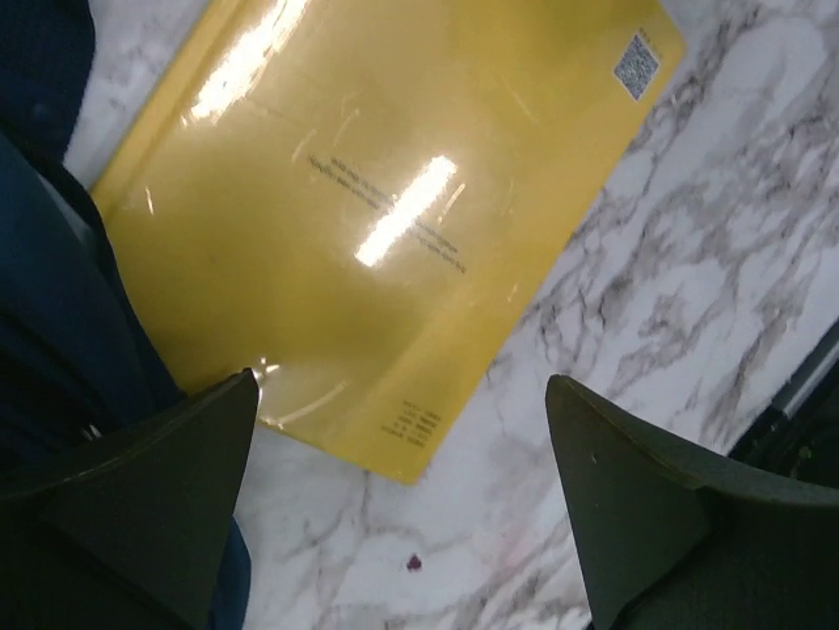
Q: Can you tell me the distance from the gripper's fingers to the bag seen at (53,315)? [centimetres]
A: 8.7 cm
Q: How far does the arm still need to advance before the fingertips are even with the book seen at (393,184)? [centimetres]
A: 6.7 cm
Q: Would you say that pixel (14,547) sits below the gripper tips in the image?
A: yes
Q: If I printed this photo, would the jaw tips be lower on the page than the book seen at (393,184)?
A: yes
